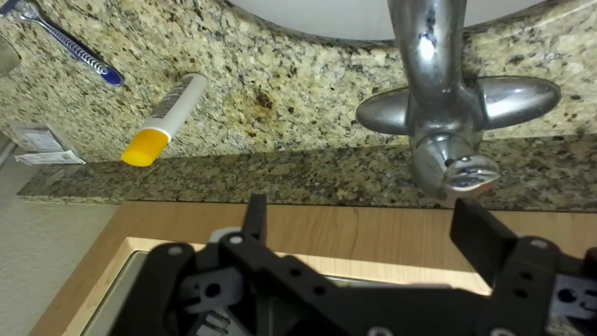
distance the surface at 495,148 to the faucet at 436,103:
12.3cm.
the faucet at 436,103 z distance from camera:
22.1cm.
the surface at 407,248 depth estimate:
27.4cm.
